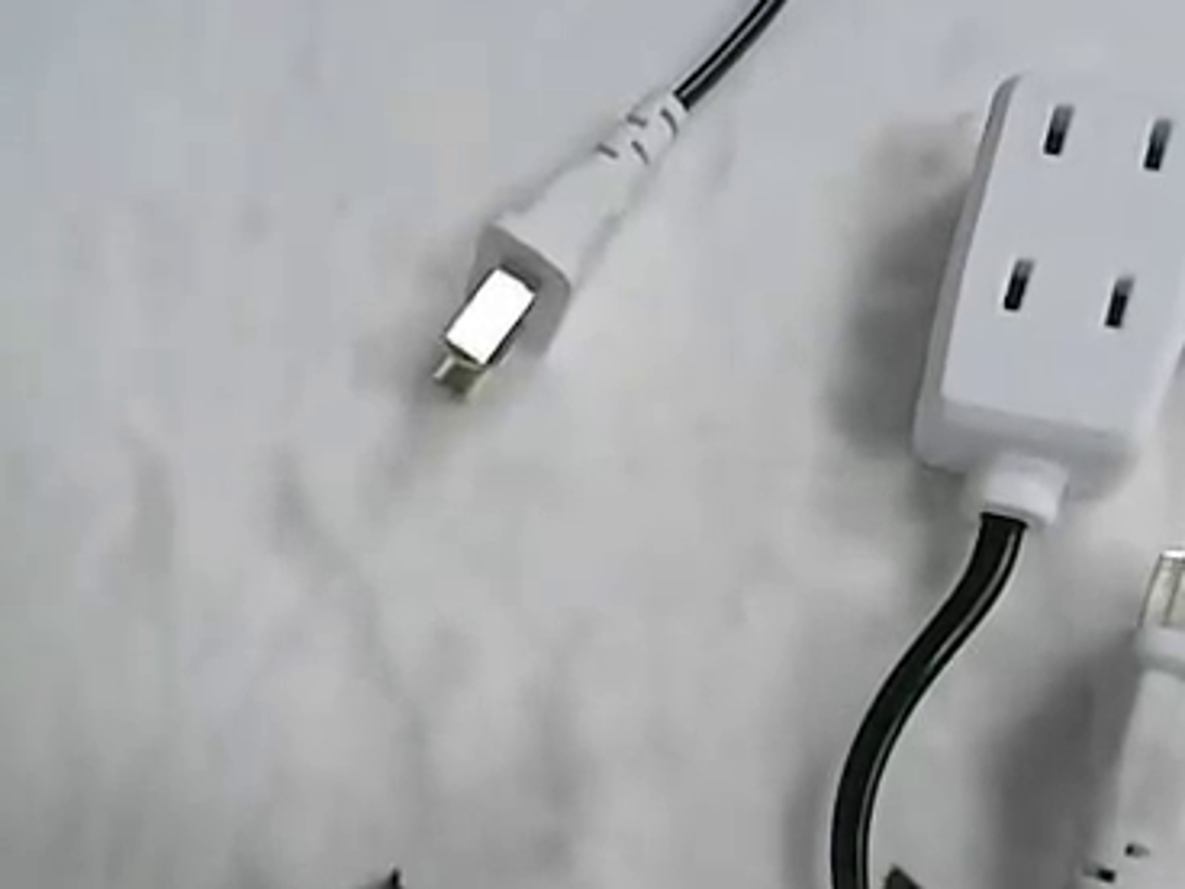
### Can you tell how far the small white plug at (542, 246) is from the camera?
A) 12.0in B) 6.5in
B

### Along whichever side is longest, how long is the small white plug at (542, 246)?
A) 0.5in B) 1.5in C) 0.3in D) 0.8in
B

